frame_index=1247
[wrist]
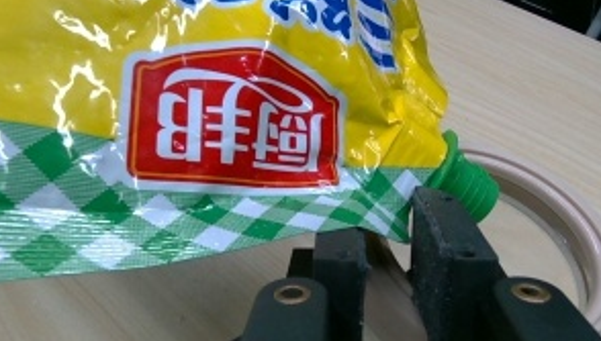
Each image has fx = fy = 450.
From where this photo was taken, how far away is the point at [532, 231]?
5.6 inches.
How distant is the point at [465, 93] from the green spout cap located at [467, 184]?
10.7 inches.
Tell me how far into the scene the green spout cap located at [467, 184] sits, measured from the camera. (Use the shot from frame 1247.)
4.0 inches.
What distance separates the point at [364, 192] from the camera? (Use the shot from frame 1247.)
3.5 inches.
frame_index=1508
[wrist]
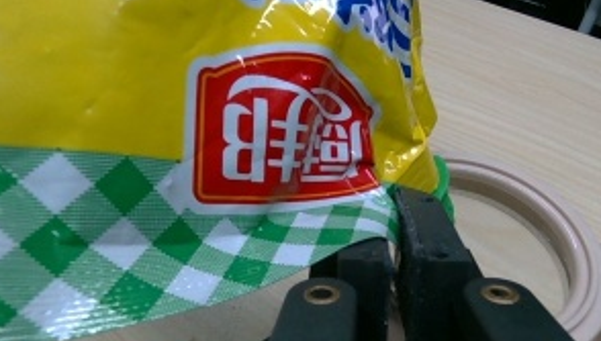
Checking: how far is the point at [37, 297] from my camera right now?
2.5 inches.
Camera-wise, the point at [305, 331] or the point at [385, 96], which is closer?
The point at [305, 331].
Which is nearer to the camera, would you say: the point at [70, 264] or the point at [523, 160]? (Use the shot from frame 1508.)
The point at [70, 264].
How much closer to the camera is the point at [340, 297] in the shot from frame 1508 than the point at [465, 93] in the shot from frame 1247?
11.0 inches.
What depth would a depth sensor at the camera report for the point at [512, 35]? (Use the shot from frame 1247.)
17.4 inches.
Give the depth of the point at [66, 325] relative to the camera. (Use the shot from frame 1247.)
7.3 inches.
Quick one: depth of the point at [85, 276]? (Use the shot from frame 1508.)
2.7 inches.
